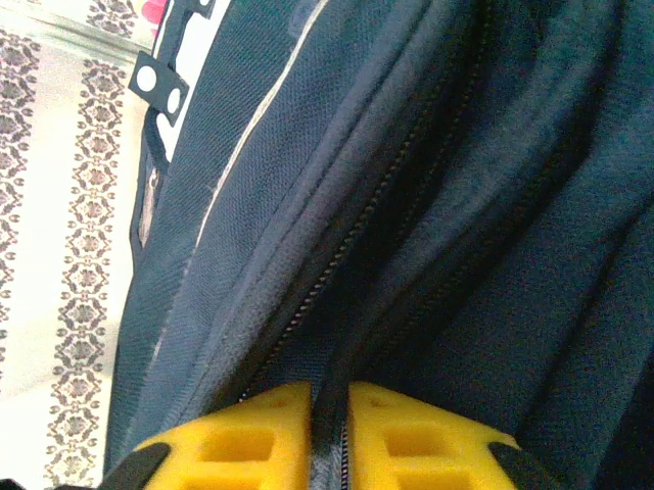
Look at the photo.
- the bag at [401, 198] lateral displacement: 0.013 m right.
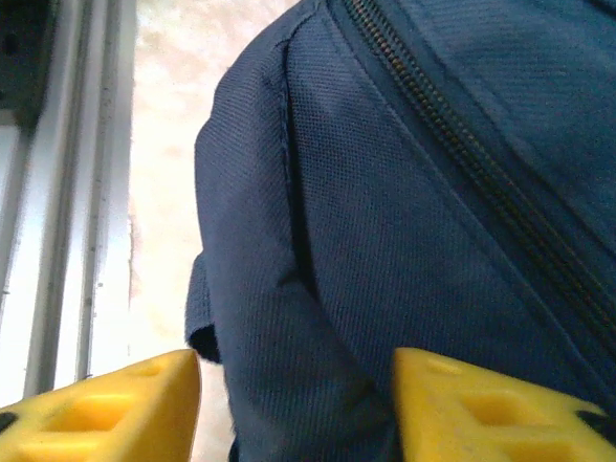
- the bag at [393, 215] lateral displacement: 0.024 m right.
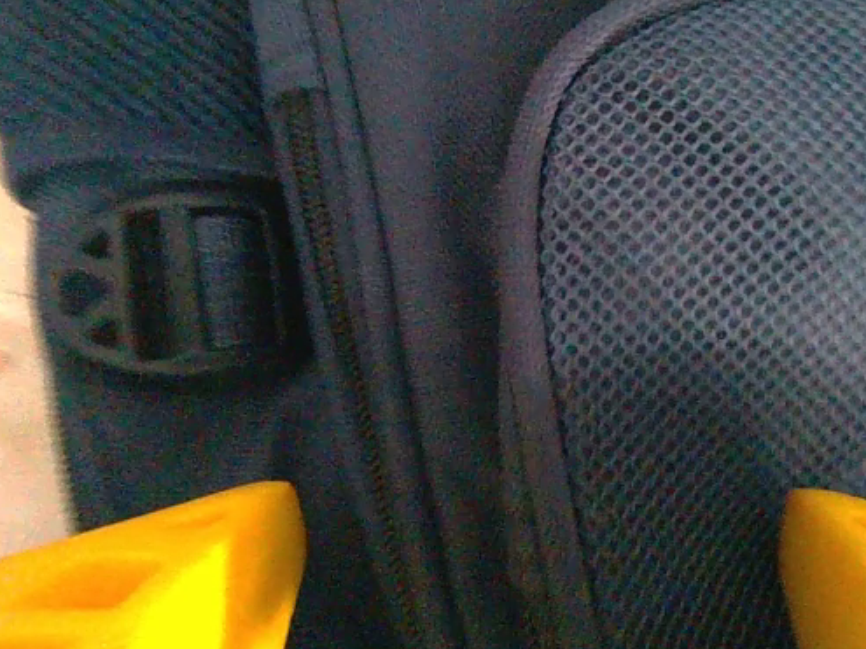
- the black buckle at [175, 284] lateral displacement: 0.059 m left.
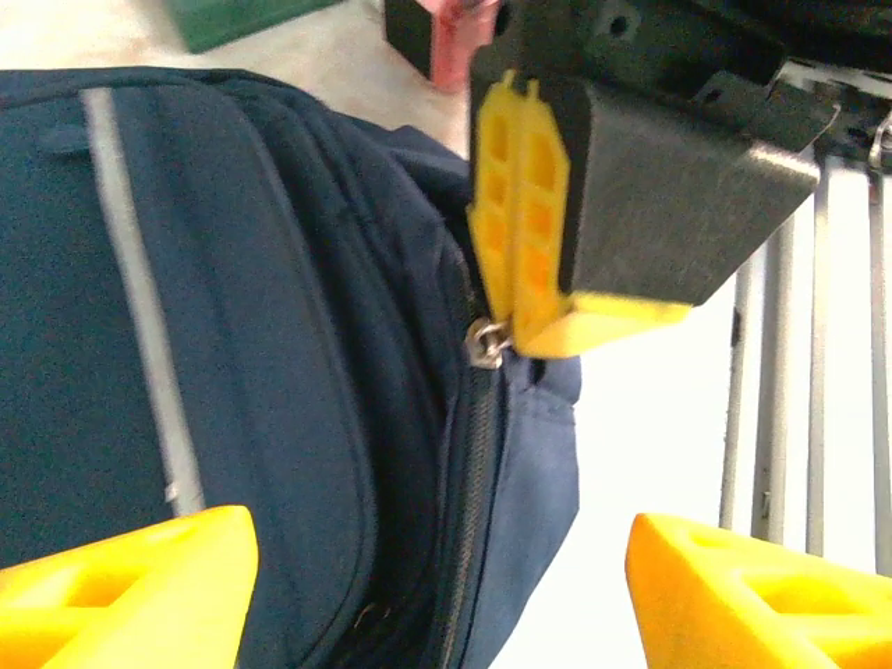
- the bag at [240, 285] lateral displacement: 0.069 m left.
